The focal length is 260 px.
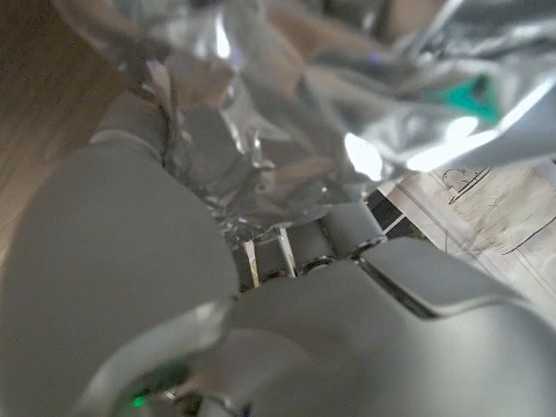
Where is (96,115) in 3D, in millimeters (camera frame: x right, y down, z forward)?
(-106, -50, 138)

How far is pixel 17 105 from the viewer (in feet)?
0.31

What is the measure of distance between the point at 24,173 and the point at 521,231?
598 millimetres

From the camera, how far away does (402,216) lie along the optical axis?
0.46m

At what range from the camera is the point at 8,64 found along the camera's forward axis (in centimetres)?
8.2

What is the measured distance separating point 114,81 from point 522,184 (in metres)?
0.55

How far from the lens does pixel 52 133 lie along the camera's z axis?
0.395ft

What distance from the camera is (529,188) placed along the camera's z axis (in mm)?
444

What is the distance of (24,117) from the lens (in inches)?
3.98

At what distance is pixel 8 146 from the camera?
0.342 ft

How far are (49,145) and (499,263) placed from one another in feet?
1.89

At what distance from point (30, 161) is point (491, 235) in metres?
0.56

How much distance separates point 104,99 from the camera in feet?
0.44

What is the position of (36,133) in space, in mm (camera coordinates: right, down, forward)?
(-119, -34, 112)

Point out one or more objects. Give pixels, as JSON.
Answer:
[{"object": "shiny creased foil", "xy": [341, 80]}]
